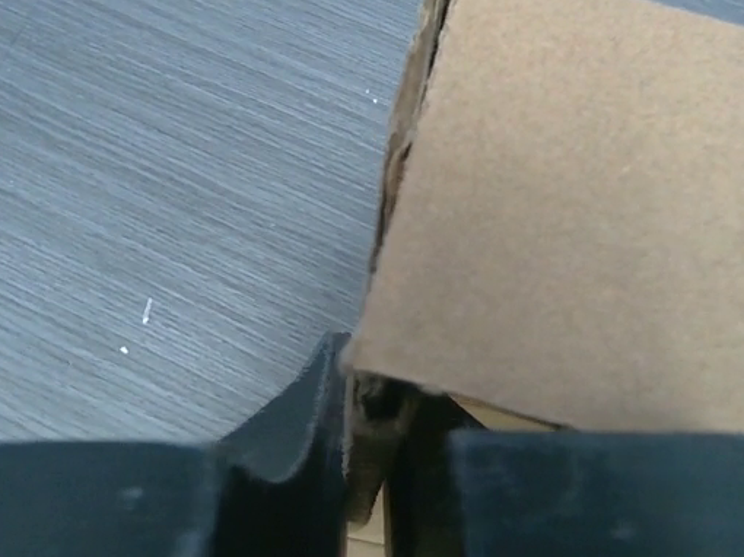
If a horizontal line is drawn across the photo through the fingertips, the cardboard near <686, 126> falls above it.
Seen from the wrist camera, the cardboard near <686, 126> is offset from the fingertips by 0.053 metres to the right.
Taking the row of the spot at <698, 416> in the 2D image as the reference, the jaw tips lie above it.
